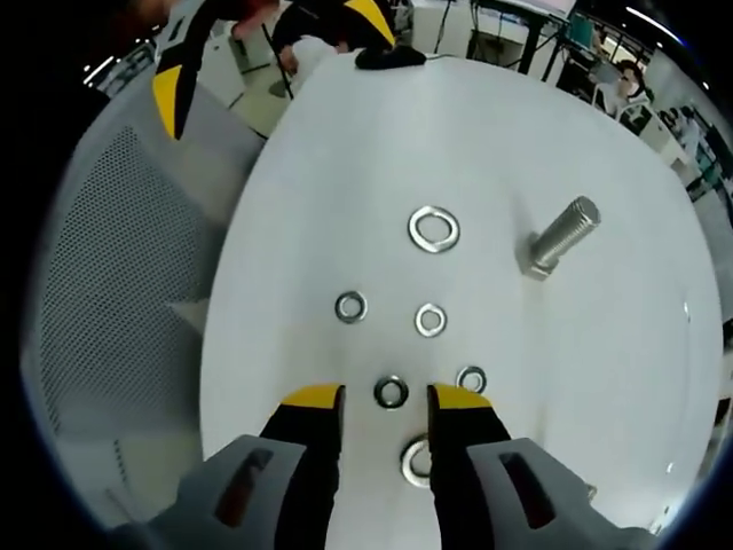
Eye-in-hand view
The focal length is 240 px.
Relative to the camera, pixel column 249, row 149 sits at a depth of 7.5 inches.
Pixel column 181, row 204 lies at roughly 5.3 inches from the camera.
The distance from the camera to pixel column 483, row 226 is 6.0 inches.
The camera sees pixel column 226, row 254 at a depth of 6.1 inches.
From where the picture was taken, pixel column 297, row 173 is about 7.0 inches away.
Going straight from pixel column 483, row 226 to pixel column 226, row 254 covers 7.3 inches.
